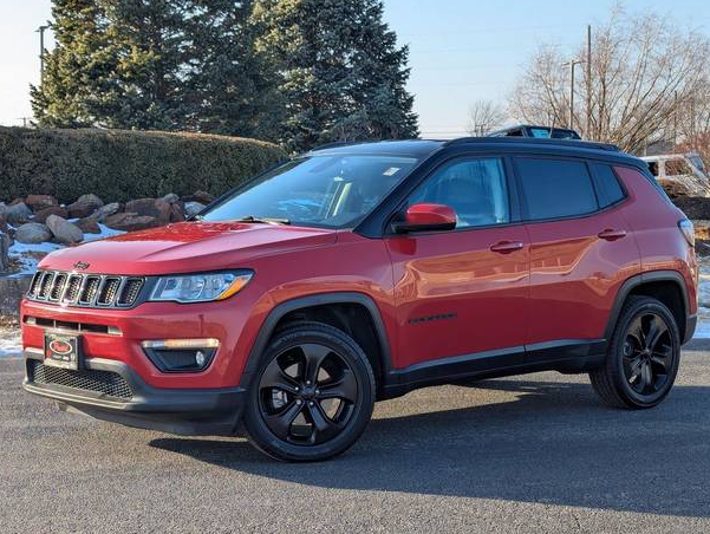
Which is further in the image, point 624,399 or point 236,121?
point 236,121

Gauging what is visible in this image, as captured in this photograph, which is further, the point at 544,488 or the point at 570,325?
the point at 570,325

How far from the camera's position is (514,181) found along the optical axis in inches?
253

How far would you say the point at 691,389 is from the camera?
7.81m

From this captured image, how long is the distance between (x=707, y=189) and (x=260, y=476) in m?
24.5

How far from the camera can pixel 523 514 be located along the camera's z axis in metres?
4.53

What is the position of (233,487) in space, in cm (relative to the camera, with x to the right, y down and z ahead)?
(-61, 111, 488)

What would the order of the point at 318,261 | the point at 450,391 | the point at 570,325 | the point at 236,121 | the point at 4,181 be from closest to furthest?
the point at 318,261
the point at 570,325
the point at 450,391
the point at 4,181
the point at 236,121

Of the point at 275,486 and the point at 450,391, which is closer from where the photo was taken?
the point at 275,486

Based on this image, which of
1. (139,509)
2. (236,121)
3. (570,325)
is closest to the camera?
(139,509)

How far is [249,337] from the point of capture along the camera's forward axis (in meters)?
5.05

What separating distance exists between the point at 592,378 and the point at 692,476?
178cm

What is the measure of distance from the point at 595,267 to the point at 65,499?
3.76 m

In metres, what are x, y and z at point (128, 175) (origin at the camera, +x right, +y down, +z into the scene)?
(-3.82, -1.54, 16.37)

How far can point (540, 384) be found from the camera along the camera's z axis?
26.5ft

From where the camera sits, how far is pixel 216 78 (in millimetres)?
32165

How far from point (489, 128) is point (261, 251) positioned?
50.6m

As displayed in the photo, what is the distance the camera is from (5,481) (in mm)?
4975

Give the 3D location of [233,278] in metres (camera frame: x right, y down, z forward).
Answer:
(-0.63, 0.06, 5.04)

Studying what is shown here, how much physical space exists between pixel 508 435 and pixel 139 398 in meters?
2.42

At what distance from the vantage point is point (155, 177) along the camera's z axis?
1676cm

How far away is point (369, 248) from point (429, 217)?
1.26ft

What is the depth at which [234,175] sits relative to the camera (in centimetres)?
1808
